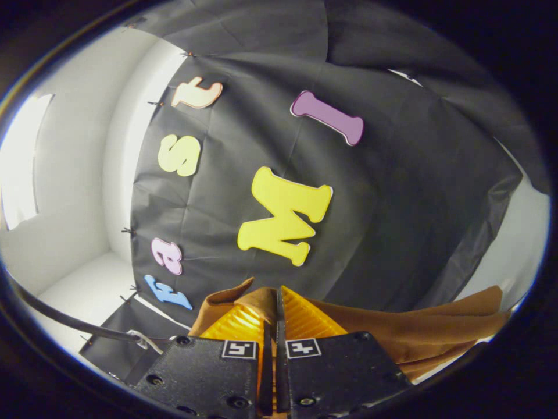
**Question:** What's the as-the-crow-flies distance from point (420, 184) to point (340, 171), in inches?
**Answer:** 14.3

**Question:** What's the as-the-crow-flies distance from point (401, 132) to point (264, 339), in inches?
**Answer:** 32.1

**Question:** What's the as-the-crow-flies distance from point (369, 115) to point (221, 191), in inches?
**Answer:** 26.3

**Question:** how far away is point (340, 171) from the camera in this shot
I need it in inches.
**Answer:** 23.8

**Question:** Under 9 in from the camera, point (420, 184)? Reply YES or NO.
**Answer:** NO

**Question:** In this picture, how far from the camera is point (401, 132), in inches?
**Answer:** 22.1

